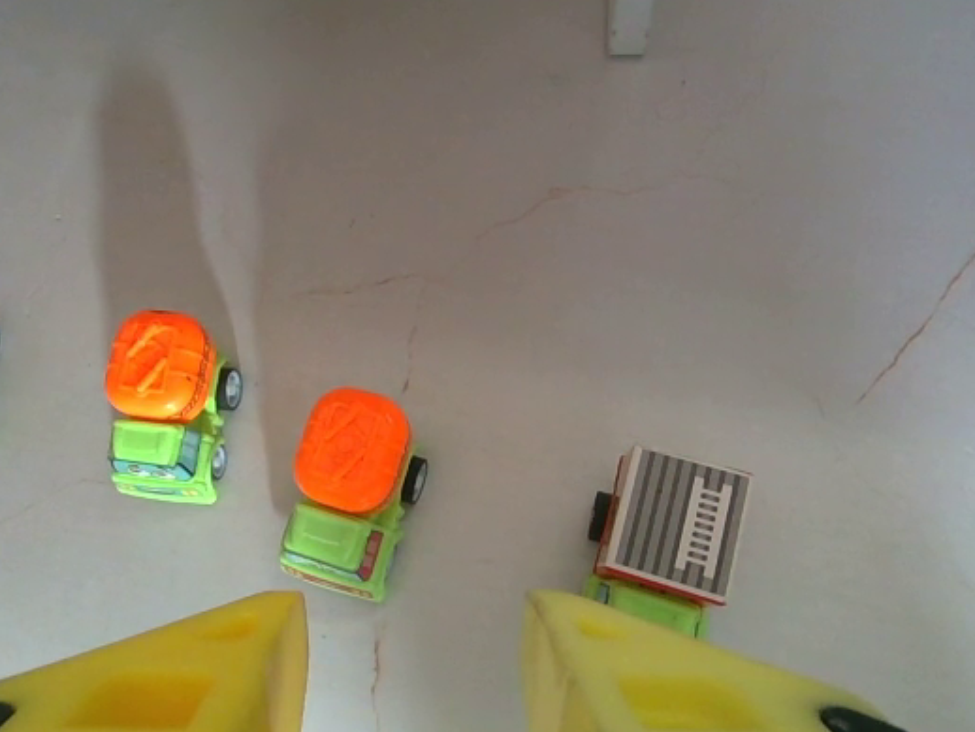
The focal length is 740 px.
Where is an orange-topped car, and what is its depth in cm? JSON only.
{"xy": [360, 475], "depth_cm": 17.6}
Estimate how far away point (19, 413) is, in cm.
23.7
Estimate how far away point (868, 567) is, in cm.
18.3
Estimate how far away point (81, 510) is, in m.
0.22
